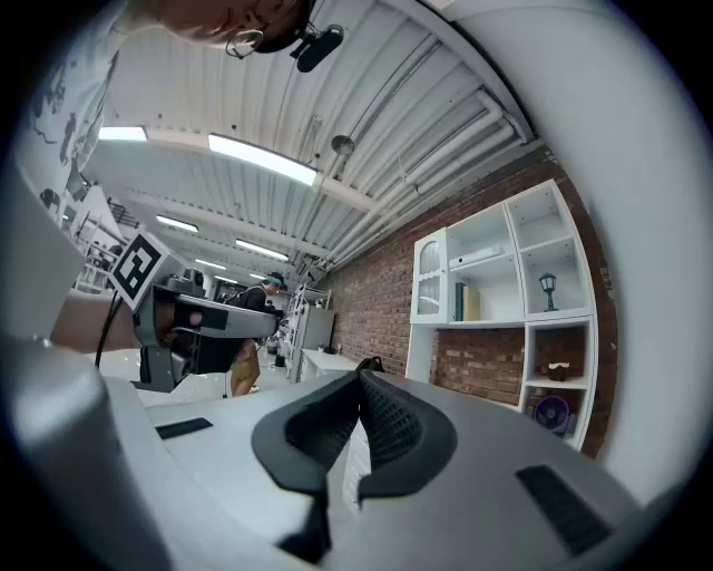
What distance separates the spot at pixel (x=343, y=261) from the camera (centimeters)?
370.0 centimeters

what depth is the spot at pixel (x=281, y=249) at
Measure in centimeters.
407.9 centimeters

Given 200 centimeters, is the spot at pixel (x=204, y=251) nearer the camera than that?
No

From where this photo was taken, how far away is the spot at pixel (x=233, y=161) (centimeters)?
174.5 centimeters

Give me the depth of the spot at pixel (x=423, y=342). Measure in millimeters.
1196 millimeters

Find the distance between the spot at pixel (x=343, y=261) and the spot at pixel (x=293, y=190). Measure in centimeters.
182.2 centimeters

